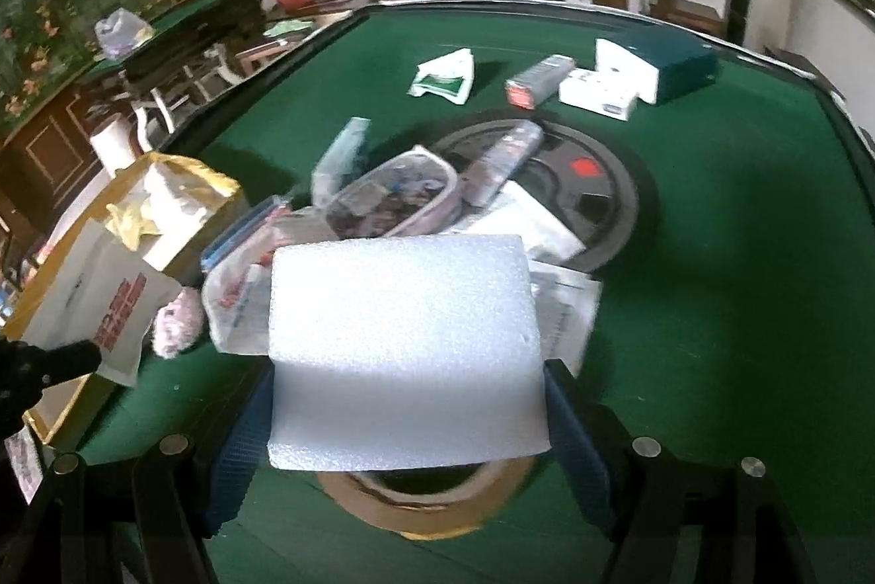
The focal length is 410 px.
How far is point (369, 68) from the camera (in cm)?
51.6
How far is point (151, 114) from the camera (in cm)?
203.6
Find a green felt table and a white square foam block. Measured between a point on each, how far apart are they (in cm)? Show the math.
Green felt table: pixel (744, 295), depth: about 21.6 cm
White square foam block: pixel (404, 346), depth: about 11.2 cm
Offset in the image plane: about 24.1 cm
Depth offset = 21.6 - 11.2 = 10.4 cm
Total distance = sqrt(offset in the image plane^2 + depth offset^2) = sqrt(24.1^2 + 10.4^2) = 26.2 cm
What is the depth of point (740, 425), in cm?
16.8
